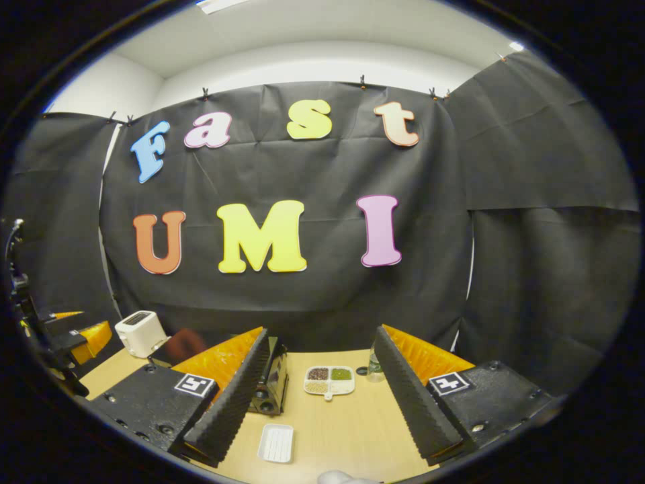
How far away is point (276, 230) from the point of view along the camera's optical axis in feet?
2.612

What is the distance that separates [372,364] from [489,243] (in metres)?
0.683

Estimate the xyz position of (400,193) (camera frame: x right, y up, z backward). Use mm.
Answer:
(305, 215, -785)

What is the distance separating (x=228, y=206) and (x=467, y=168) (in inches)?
41.12

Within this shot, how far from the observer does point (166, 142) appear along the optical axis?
71.5cm

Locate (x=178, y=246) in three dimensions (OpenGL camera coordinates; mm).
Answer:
(-587, -18, -742)

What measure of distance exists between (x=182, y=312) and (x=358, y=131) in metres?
1.100

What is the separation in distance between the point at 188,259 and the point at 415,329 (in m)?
1.018

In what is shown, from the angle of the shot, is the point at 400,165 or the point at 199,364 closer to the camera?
the point at 199,364

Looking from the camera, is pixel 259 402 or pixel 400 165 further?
pixel 400 165

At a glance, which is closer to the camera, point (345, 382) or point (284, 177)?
point (345, 382)

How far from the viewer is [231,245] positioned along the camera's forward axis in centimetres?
78.5

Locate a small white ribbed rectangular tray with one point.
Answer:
(277, 443)

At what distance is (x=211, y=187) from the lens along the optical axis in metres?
0.772

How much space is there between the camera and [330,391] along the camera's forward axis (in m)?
0.477

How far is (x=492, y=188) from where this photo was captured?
2.054ft

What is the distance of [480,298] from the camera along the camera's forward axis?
70.6cm

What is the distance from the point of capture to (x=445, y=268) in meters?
0.801
